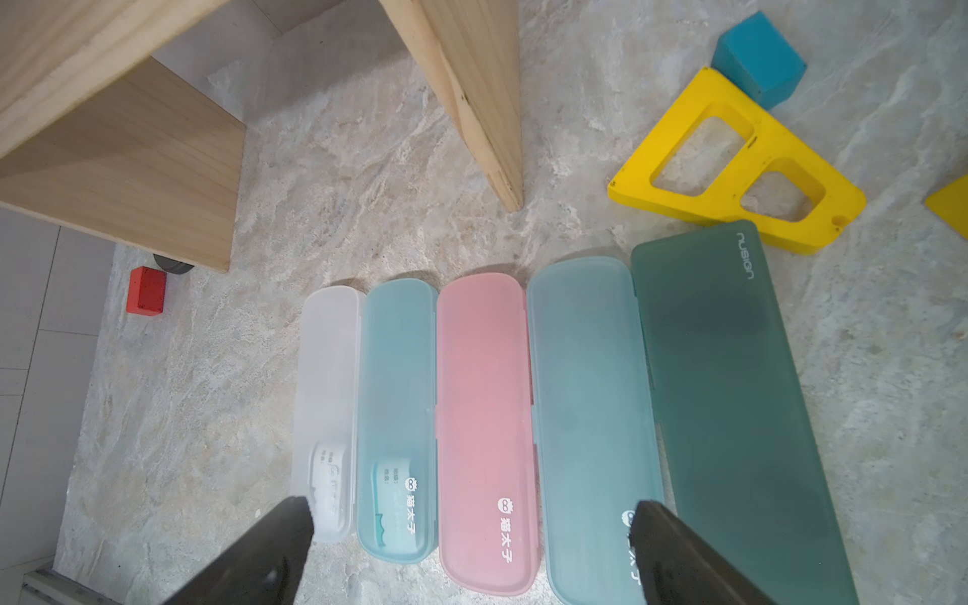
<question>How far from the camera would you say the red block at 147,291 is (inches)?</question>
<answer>19 in</answer>
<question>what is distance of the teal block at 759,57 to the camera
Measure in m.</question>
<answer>0.21 m</answer>
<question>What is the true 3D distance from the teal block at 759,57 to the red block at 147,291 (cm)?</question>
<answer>70 cm</answer>
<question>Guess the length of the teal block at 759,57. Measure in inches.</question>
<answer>2 in</answer>
